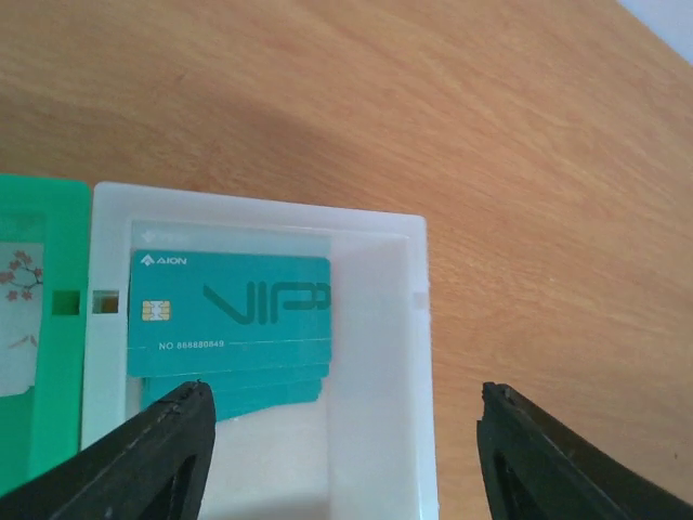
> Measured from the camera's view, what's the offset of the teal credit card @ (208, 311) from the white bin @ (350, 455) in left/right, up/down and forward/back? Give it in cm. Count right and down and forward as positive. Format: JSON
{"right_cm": -6.4, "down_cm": -7.2, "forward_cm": -1.4}
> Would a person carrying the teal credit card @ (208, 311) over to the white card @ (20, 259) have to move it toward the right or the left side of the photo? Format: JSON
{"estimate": "left"}
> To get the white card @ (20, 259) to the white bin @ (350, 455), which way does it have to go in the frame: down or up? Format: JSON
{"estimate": "down"}
